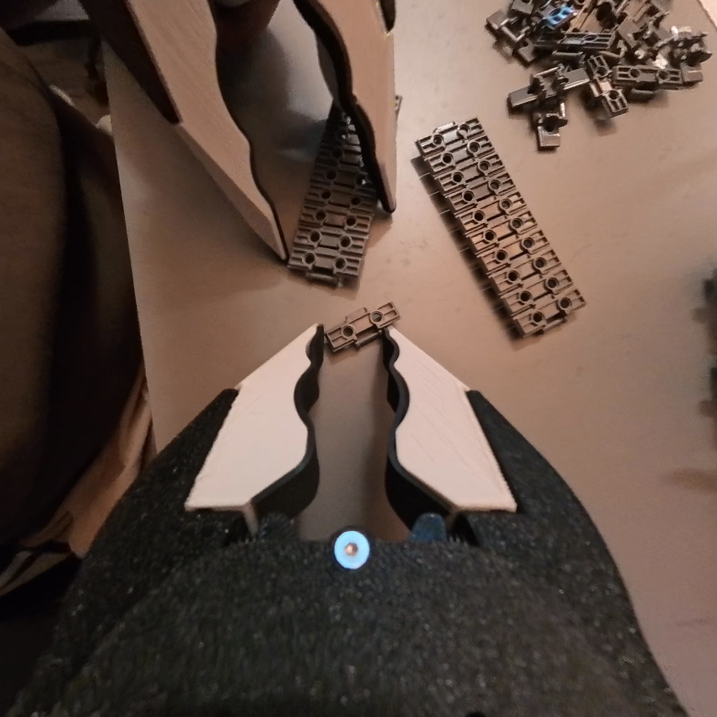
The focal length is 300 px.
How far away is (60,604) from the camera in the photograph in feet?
0.75

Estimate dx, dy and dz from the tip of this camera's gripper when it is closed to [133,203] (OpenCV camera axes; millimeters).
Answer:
(-122, -70, 11)

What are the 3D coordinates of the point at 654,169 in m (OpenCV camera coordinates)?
(0.168, -0.107, 0.171)

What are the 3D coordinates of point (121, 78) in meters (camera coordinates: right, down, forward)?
(-0.136, -0.161, 0.174)

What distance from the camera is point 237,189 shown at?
0.13 metres

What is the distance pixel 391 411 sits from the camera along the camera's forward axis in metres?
0.15

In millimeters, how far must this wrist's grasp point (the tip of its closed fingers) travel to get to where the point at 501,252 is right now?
85

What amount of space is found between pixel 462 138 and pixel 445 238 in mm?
56

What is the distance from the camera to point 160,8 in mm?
96

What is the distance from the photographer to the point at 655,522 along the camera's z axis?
0.476 ft

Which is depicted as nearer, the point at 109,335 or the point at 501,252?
the point at 501,252

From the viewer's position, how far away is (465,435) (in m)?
0.08

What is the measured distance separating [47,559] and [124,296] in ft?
1.42

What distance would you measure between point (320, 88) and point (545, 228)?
0.15 m

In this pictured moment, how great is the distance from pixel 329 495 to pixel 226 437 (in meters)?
0.08

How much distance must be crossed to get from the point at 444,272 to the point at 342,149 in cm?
8.7

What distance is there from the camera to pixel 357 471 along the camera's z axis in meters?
0.15

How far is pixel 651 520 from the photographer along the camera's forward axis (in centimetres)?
14.5

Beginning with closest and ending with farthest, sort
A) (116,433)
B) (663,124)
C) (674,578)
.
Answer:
(674,578)
(663,124)
(116,433)

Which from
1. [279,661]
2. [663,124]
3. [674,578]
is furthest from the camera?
[663,124]

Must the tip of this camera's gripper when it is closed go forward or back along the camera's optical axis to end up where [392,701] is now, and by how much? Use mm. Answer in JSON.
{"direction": "back", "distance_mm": 115}

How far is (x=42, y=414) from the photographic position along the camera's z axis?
0.15 m

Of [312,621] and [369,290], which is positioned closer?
[312,621]

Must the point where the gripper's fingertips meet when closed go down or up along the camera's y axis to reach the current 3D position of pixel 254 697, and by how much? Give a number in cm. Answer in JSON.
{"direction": "down", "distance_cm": 5.7}

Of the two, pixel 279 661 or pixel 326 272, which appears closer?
pixel 279 661

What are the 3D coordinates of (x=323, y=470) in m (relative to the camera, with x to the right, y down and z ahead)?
(-0.017, 0.055, 0.147)

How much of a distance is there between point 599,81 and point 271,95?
18.6 centimetres
